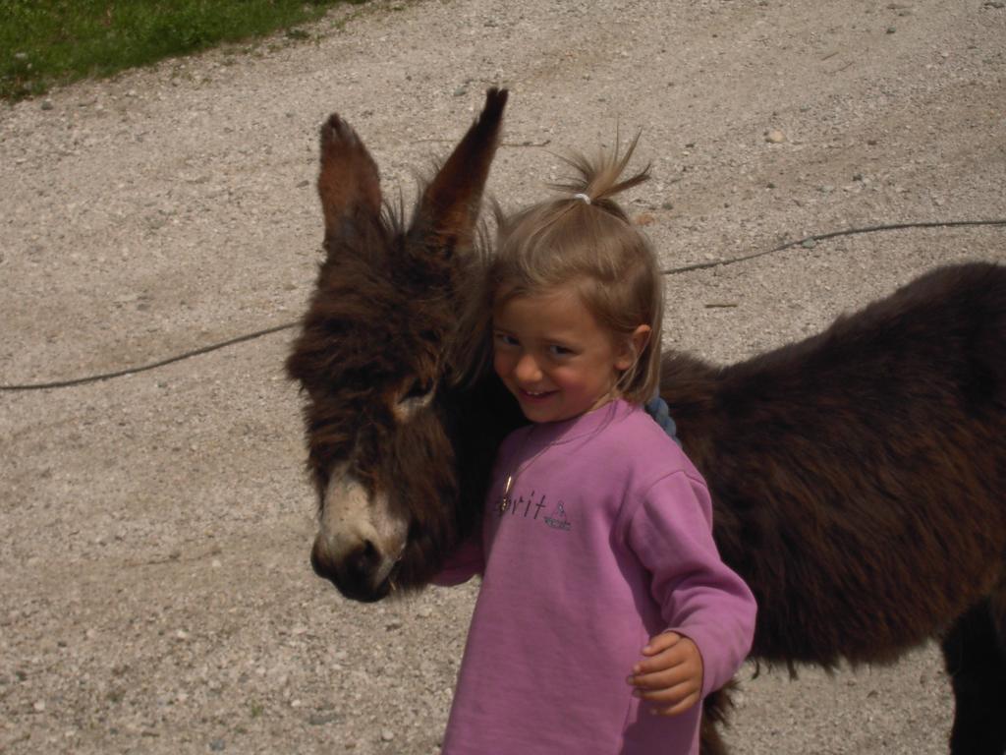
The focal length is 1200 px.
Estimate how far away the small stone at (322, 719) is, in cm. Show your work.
Edge pixels: (308, 721), (339, 718)
True size ≈ 11.8 cm
Size in the image = √((339 - 308)² + (721 - 718)²) = 31 px
Depth = focal length · true size / size in the image = 1200 · 11.8 / 31 = 456.8 cm
